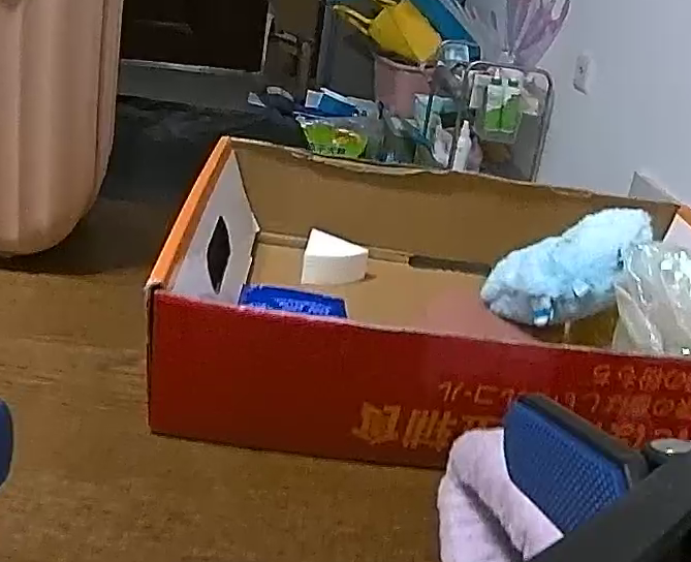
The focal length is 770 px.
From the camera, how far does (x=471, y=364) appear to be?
0.986 ft

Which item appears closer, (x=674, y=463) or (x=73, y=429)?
(x=674, y=463)

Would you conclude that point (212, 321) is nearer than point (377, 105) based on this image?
Yes

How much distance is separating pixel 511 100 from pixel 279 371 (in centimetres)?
170.4

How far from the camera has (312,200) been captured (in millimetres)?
508

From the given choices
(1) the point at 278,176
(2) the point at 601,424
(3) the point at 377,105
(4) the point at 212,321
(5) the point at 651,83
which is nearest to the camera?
(4) the point at 212,321

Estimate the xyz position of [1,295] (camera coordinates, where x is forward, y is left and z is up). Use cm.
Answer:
(39.8, 18.9, -1.1)

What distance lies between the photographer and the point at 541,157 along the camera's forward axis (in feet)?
6.707

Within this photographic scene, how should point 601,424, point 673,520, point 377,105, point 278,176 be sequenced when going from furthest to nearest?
point 377,105 → point 278,176 → point 601,424 → point 673,520

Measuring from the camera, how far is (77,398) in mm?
332

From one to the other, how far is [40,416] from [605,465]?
10.60 inches

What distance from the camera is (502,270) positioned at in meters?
0.380

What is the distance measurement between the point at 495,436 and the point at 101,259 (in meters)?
0.289

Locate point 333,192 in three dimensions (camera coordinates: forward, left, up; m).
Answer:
(0.506, 0.008, 0.058)

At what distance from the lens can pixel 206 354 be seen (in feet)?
0.978

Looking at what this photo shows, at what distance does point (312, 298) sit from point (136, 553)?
176mm

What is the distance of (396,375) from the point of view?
0.302 meters

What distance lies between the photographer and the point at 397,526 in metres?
0.294

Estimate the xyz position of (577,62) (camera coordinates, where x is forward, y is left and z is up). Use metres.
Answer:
(1.838, -0.595, 0.536)

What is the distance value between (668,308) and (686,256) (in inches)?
1.04

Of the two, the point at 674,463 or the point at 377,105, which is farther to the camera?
the point at 377,105

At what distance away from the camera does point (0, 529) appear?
9.91 inches

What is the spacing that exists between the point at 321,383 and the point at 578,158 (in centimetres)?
165.1
